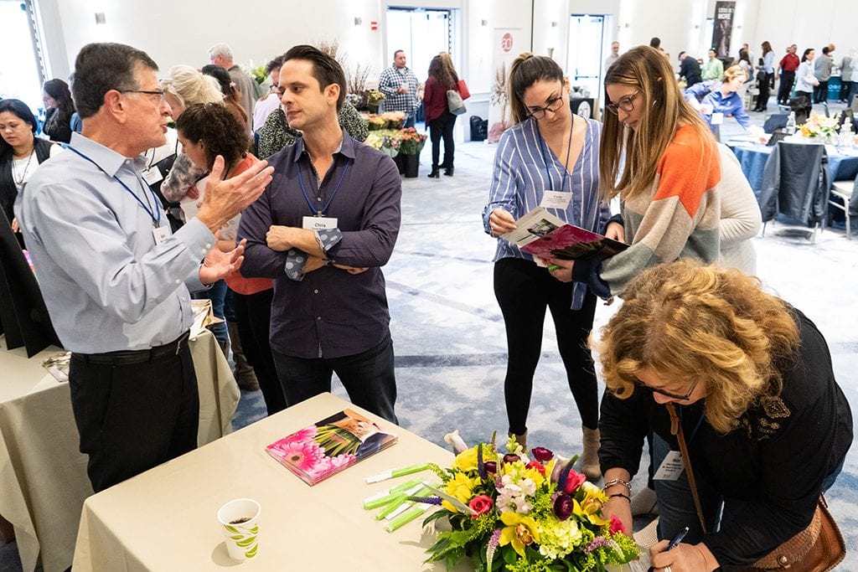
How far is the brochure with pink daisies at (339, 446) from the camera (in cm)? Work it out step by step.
Edges: (266, 450), (396, 439)
True span ≈ 31.9 cm
Span in pixels = √((396 − 266)² + (450 − 439)²) = 130 px
Focal length ≈ 640 px
Distance from the camera = focal length × true span / span in pixels = 640 × 31.9 / 130 = 157.0 cm
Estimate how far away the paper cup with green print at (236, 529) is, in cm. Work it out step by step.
Edges: (238, 498), (238, 561)
True span ≈ 12.1 cm
Span in pixels = 561 − 498 = 63 px
Distance from the camera = focal length × true span / span in pixels = 640 × 12.1 / 63 = 122.9 cm
